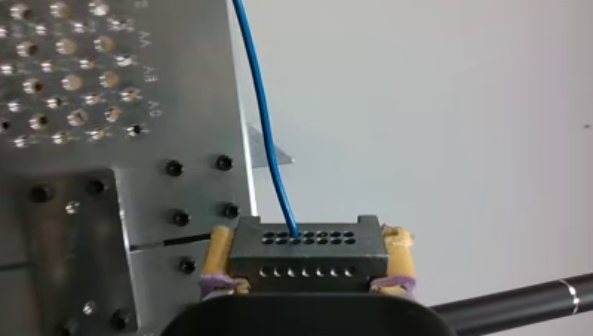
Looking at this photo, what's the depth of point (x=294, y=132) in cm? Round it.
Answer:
Roughly 29 cm
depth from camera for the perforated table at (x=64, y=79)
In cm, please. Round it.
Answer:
Roughly 26 cm
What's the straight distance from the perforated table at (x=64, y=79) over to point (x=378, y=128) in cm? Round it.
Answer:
Roughly 19 cm
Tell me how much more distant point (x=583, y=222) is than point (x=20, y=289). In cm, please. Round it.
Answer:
Roughly 7 cm
